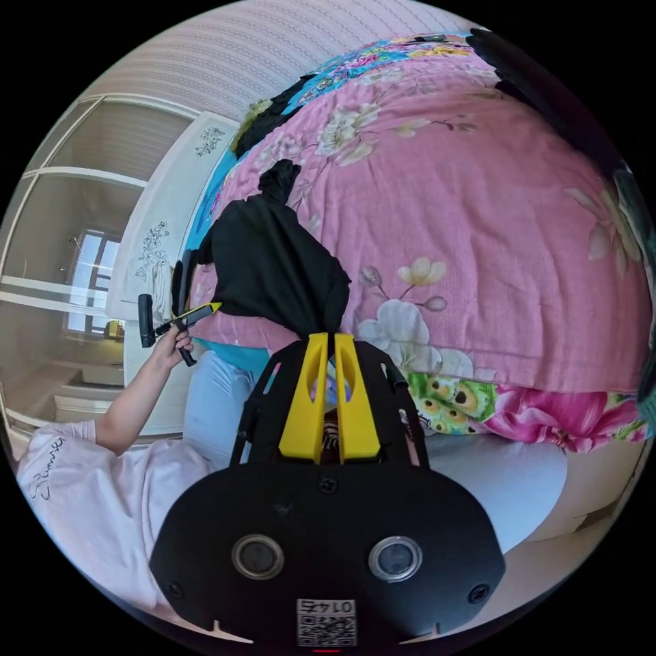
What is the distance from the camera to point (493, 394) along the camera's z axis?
5.49 inches

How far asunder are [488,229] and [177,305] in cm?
106.6

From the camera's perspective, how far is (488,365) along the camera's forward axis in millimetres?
139

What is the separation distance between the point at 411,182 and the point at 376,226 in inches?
2.79

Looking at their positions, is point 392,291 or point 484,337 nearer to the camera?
point 484,337

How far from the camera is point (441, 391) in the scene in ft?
0.57

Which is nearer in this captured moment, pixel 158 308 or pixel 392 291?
pixel 392 291

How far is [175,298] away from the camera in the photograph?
745 millimetres

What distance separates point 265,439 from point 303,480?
0.073 feet

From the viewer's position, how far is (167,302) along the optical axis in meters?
0.72

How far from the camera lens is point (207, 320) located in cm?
55.2

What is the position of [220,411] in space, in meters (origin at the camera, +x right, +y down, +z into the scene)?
(-0.282, 0.198, 0.432)

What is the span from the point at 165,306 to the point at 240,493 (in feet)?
3.38

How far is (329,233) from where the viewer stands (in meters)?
0.25

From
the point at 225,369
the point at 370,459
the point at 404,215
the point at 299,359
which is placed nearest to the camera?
the point at 370,459

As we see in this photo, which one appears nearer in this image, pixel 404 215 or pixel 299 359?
pixel 299 359

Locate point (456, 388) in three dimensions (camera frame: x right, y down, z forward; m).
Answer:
(0.127, 0.053, 0.164)

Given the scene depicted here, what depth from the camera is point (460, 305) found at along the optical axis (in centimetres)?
14.9

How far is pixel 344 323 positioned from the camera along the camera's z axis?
231 millimetres

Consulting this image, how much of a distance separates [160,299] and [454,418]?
111.2 cm

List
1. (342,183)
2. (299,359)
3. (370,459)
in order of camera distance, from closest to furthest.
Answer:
1. (370,459)
2. (299,359)
3. (342,183)

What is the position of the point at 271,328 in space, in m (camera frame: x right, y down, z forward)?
(-0.095, -0.012, 0.311)

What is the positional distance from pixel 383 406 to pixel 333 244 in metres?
0.23
